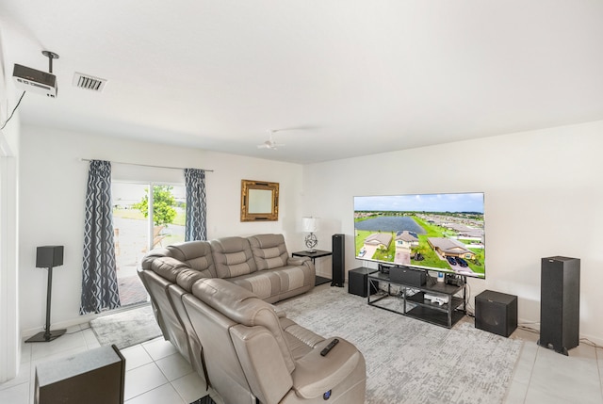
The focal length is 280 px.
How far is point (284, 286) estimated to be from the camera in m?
4.44

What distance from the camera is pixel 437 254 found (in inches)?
151

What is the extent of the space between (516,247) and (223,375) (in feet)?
12.6

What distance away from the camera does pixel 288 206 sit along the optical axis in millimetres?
6336

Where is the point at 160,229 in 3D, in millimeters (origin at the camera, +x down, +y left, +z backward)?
(447, 2302, -4535)

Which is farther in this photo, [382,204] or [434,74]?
[382,204]

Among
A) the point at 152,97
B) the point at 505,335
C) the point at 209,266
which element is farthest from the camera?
the point at 209,266

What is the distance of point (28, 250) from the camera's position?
3.42 m

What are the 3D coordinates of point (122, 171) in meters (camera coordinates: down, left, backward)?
(-0.45, 2.66, -4.11)

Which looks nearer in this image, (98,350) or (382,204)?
(98,350)

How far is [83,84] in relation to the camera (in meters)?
2.17

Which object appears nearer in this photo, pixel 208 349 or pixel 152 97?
pixel 208 349

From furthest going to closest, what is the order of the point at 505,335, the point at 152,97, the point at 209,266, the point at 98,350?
the point at 209,266, the point at 505,335, the point at 152,97, the point at 98,350

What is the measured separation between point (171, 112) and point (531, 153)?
4.35m

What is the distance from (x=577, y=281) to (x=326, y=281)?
12.1 ft

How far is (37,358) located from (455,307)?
486cm

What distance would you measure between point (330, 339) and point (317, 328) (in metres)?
1.63

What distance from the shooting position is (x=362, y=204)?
4699 millimetres

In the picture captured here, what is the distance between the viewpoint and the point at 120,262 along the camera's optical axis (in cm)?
432

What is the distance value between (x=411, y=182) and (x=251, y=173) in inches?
120

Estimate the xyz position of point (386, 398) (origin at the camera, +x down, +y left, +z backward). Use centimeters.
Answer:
(161, -70, -227)

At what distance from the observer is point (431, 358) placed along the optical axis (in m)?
2.86

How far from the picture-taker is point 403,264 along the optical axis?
4164mm
